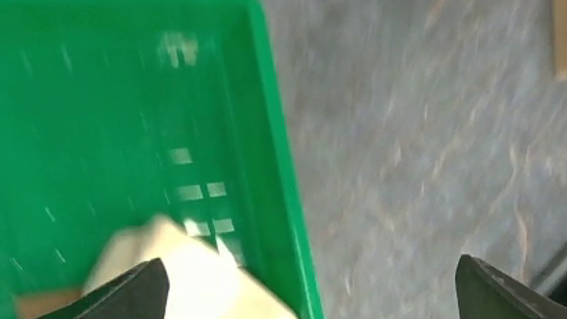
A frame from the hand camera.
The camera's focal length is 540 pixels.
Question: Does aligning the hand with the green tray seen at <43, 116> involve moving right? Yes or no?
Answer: no

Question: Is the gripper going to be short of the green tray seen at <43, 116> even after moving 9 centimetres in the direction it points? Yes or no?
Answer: yes

